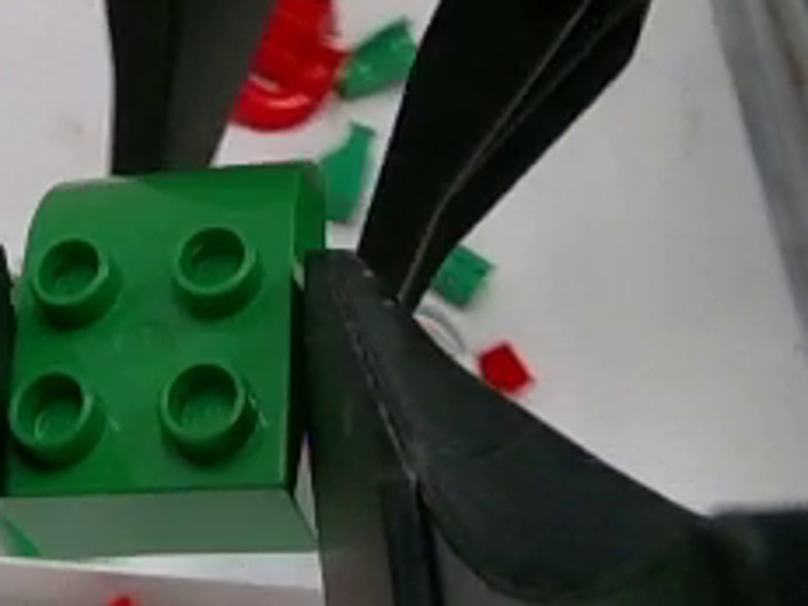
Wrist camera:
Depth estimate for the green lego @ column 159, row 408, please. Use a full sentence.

The depth of the green lego @ column 159, row 408 is 13.0 centimeters.

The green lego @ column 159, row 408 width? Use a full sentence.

The green lego @ column 159, row 408 measures 2.8 centimeters across.

